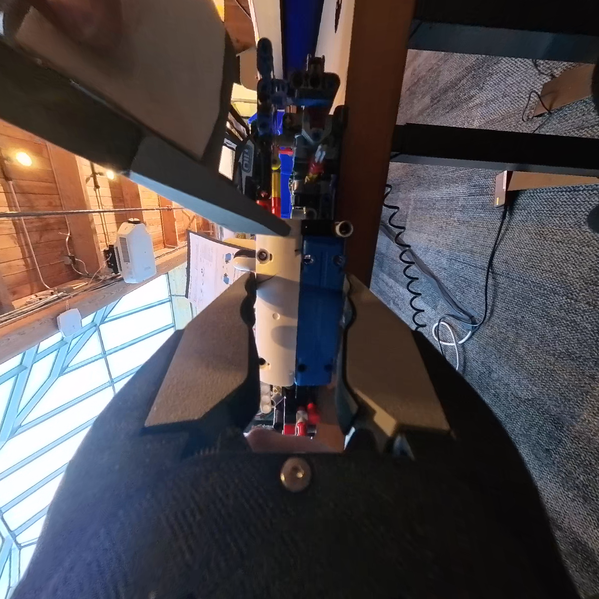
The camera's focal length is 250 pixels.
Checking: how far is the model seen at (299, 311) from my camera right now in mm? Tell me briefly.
Depth: 138mm.
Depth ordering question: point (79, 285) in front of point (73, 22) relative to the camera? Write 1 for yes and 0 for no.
0
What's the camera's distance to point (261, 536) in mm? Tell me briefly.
The camera is 42mm from point (261, 536).
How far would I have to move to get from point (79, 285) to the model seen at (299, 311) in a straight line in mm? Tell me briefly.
roughly 3954mm
